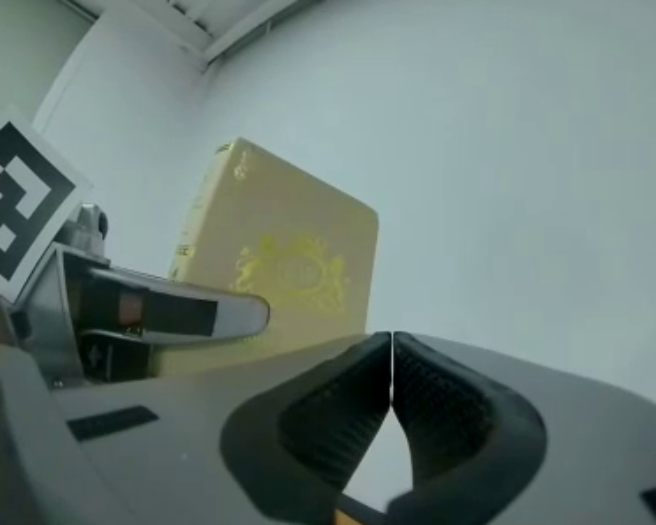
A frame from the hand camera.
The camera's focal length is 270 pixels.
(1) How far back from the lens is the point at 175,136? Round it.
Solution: 73 inches
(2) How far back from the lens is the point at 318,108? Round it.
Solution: 35 inches
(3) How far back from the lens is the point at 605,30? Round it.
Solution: 10 inches
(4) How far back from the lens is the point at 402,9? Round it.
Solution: 28 inches
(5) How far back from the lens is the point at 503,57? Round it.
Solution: 18 inches
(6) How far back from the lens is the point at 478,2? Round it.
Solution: 20 inches
